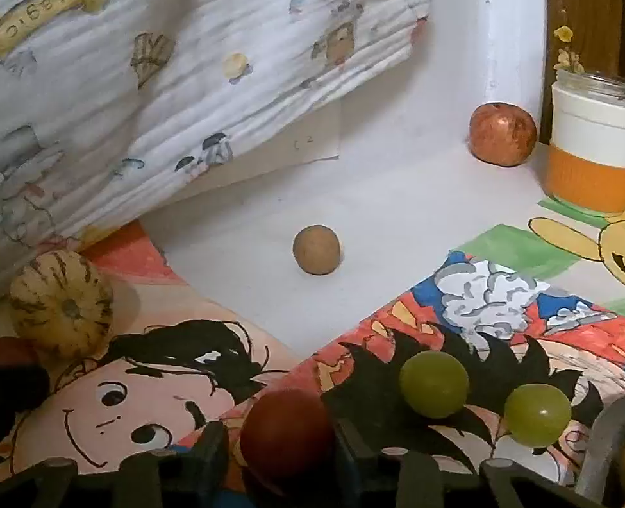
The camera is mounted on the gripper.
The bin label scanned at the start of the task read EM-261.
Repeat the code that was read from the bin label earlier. EM-261
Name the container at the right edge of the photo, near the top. It is a glass jar with a white upper part and an orange band around its lower part.
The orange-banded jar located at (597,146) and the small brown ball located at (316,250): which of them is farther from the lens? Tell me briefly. The orange-banded jar is farther.
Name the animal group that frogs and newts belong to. Amphibians
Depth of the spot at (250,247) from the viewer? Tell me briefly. Roughly 29.2 centimeters.
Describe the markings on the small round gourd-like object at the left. It is pale yellow with dark, broken stripes running out from its centre.
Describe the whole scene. Several round, fruit-like objects sit on a white surface partly covered with colourful cartoon pictures. A white cloth with small printed drawings hangs across the upper left, and a jar stands at the right. Dark gripper parts show along the bottom edge.
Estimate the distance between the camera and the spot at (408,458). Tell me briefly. Roughly 9.2 centimeters from the viewpoint.
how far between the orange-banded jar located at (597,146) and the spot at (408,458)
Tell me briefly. The distance is about 31.8 centimeters.
